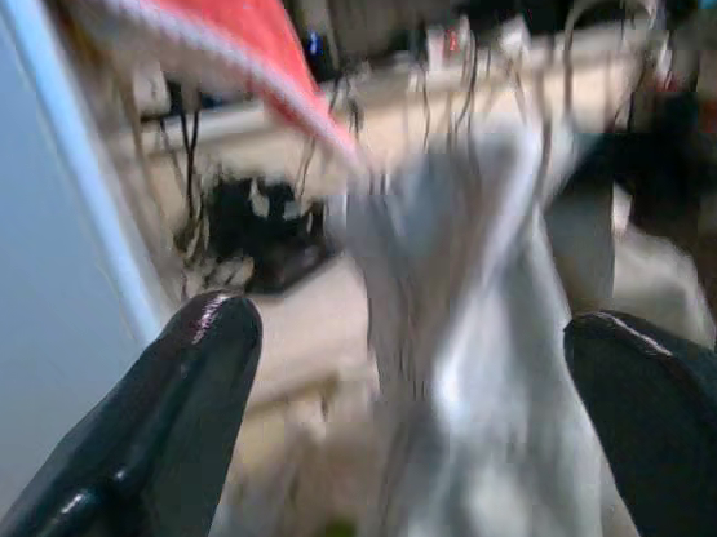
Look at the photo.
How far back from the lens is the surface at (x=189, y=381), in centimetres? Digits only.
7.1
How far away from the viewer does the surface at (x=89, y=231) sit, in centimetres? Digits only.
21.2
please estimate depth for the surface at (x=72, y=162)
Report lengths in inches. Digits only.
8.0
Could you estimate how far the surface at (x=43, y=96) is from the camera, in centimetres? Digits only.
19.3
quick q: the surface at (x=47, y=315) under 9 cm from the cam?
No.
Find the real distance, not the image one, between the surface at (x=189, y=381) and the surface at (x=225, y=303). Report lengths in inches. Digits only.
0.9
